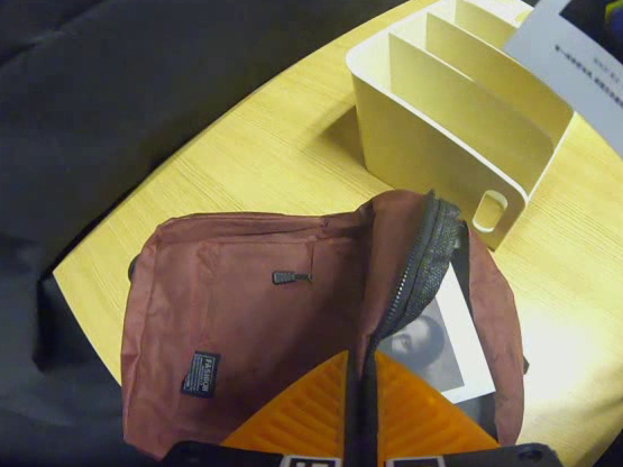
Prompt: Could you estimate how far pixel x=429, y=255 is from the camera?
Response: Maybe 6.4in.

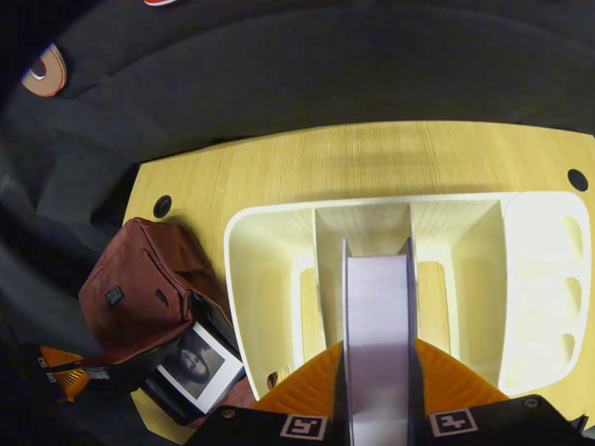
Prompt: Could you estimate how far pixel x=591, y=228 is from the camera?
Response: Maybe 10.1in.

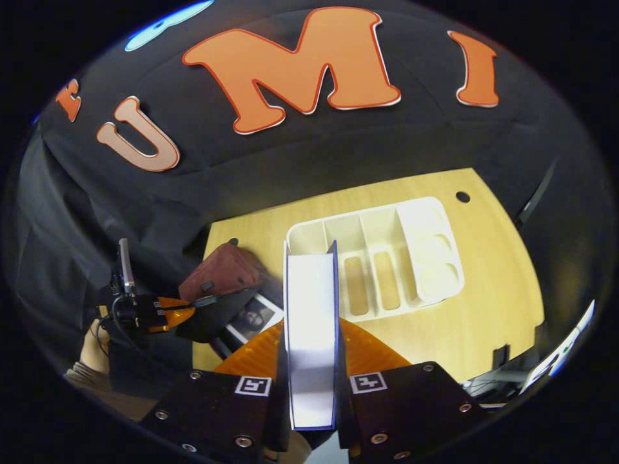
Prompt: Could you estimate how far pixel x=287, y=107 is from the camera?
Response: Maybe 13.7in.

